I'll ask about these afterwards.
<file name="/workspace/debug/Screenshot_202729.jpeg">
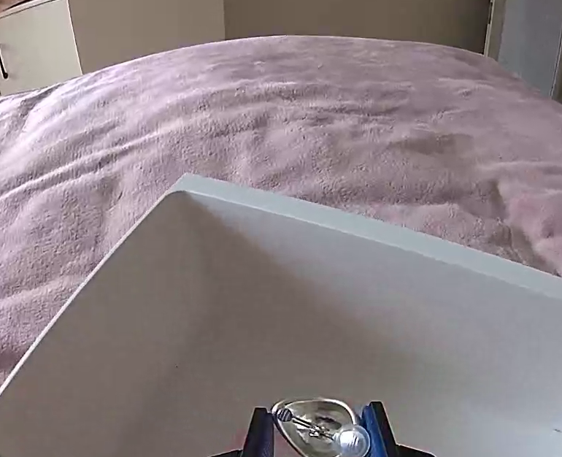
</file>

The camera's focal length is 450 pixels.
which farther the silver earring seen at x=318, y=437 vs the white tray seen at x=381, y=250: the white tray
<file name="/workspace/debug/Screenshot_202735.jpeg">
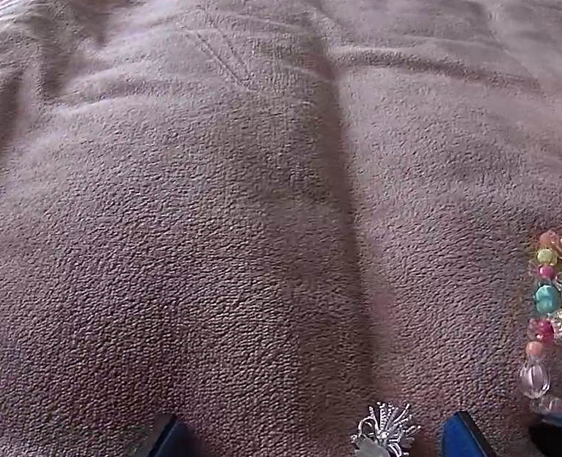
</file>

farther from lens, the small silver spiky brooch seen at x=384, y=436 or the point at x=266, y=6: the point at x=266, y=6
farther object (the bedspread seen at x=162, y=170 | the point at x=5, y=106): the point at x=5, y=106
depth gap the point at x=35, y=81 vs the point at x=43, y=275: 11 centimeters
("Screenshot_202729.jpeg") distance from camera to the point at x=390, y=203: 35 centimeters
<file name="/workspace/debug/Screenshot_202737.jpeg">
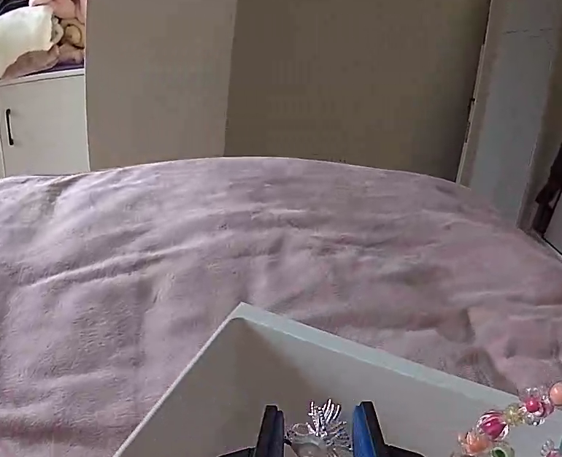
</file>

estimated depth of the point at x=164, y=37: 104 centimeters
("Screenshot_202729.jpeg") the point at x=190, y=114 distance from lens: 45 centimeters
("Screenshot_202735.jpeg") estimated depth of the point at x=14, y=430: 10 centimeters
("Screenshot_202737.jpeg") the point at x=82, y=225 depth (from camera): 54 centimeters
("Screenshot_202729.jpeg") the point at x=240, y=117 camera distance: 44 centimeters
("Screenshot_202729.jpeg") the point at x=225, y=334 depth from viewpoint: 27 centimeters
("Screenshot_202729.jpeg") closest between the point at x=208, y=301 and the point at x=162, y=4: the point at x=208, y=301
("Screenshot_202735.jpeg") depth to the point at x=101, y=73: 25 centimeters
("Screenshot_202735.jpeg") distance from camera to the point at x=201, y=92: 22 centimeters
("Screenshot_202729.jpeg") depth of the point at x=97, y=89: 54 centimeters
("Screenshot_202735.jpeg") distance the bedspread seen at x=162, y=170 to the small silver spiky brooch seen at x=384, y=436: 13 centimeters
